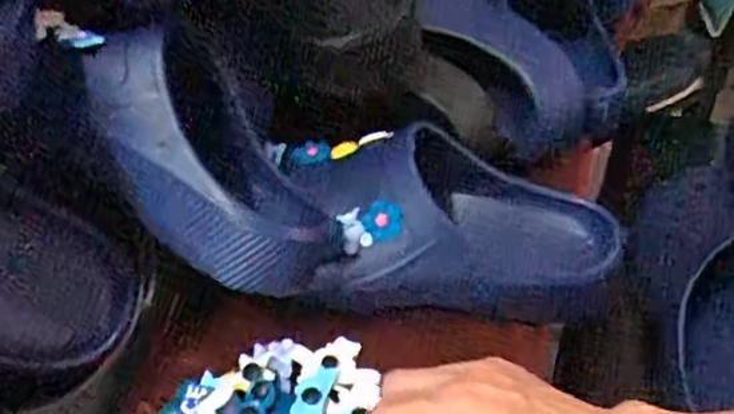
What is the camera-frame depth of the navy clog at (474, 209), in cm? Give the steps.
Edge pixels: (311, 198), (613, 216)
Physical size parallel to the image plane ≈ 19.7 cm
Size in the image = √((613 - 311)² + (216 - 198)²) = 303 px
Focal length ≈ 770 px
Distance from the camera = focal length × physical size / size in the image = 770 × 19.7 / 303 = 50.1 cm
